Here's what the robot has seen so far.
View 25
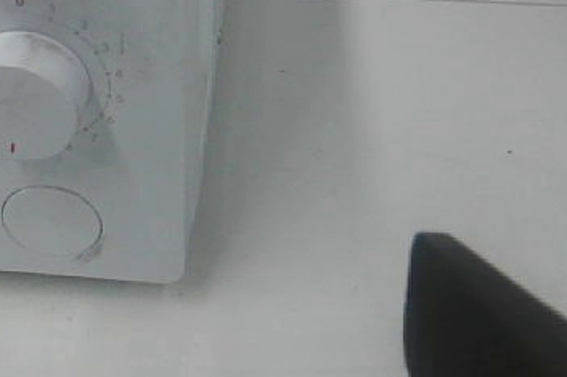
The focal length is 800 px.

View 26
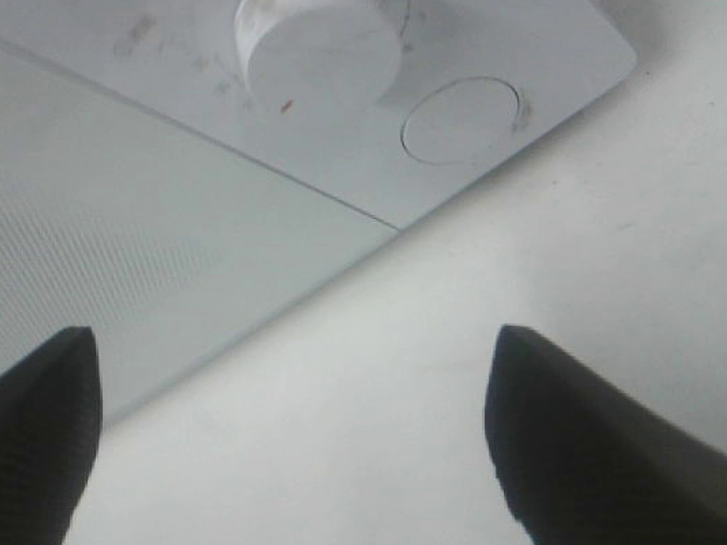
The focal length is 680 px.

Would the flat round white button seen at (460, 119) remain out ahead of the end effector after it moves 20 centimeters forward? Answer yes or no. No.
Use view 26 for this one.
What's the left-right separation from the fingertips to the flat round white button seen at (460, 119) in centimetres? 5.3 centimeters to the right.
